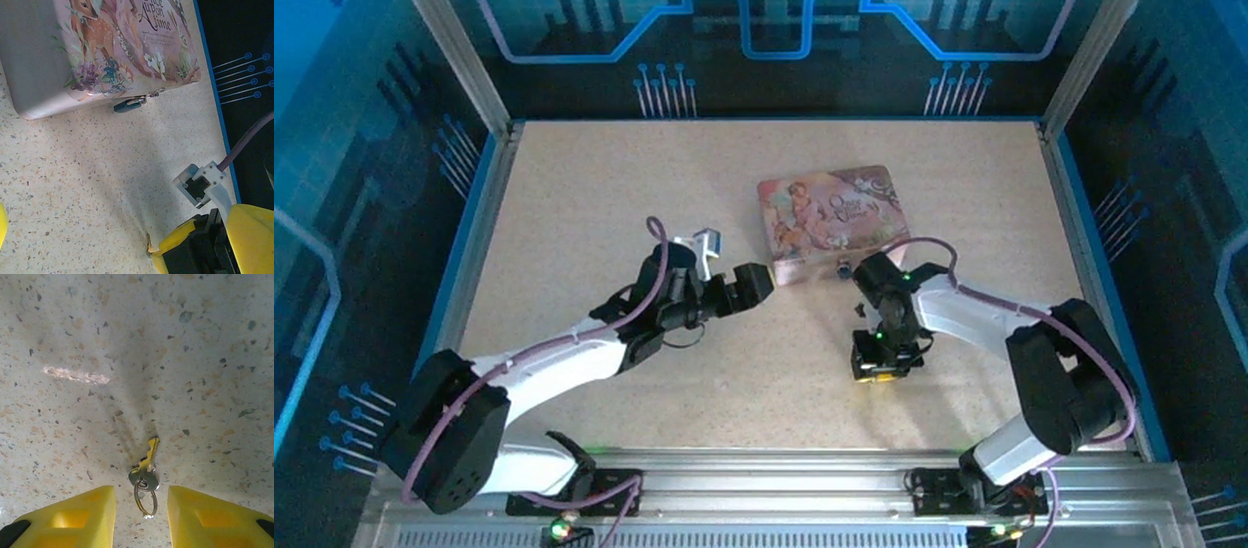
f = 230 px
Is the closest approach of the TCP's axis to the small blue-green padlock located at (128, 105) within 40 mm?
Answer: Yep
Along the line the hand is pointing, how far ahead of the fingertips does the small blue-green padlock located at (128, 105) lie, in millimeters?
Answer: Approximately 184 mm
